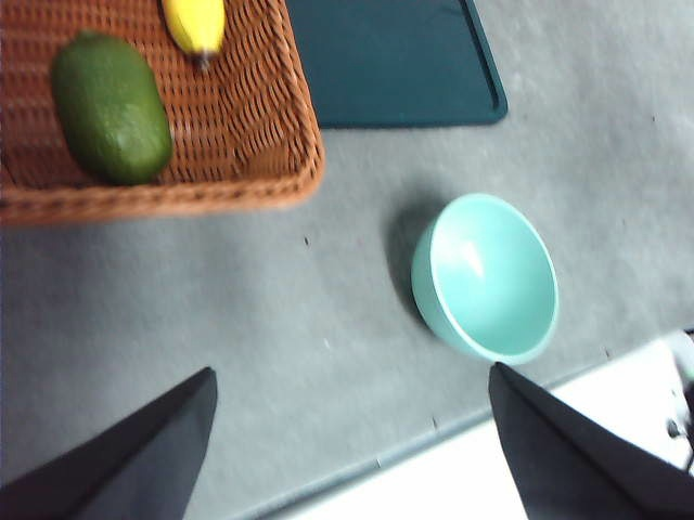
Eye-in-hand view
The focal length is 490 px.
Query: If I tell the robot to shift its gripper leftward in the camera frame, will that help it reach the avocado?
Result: yes
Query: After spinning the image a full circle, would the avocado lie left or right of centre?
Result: left
